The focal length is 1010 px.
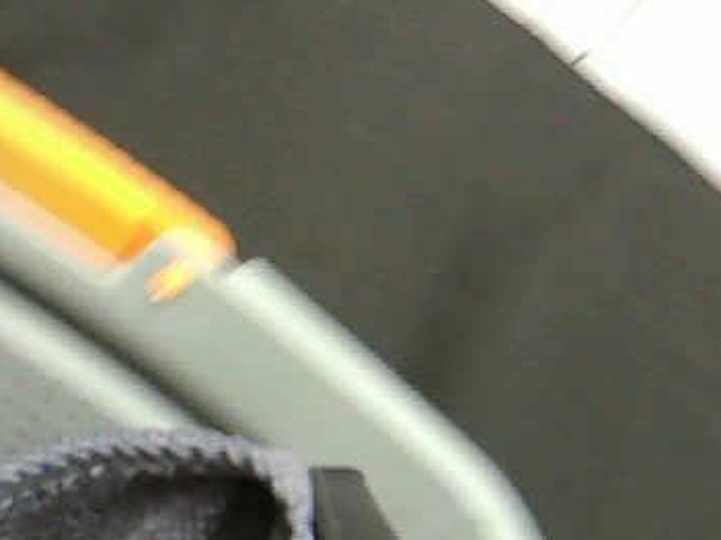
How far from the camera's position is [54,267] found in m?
0.27

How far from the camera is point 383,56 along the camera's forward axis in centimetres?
76.6

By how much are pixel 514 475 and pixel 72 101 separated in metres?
0.32

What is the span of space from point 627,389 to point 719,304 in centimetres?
19.1

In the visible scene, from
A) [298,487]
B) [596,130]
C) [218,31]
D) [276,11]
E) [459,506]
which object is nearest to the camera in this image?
[298,487]

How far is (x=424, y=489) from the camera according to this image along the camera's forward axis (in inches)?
10.78

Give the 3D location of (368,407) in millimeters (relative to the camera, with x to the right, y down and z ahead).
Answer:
(2, 37, 270)

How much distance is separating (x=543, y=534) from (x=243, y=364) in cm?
33.7

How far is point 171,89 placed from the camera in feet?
1.96

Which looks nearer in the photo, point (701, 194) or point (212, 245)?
point (212, 245)

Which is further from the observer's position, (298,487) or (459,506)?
(459,506)

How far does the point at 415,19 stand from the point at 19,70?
39.4 cm

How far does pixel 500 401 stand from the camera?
1.995ft

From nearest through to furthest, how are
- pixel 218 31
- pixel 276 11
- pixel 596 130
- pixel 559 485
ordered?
1. pixel 559 485
2. pixel 218 31
3. pixel 276 11
4. pixel 596 130

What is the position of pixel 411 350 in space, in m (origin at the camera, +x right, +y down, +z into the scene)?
(0.030, 0.046, 0.590)

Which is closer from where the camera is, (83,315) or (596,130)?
(83,315)

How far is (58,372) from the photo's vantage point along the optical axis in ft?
0.98

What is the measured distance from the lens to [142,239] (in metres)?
0.27

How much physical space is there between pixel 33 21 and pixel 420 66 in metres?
0.33

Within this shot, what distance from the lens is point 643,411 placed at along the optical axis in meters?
0.69

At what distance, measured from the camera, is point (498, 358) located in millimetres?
633

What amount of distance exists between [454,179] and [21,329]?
470mm

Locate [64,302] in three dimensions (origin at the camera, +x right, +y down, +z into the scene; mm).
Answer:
(-84, 9, 282)
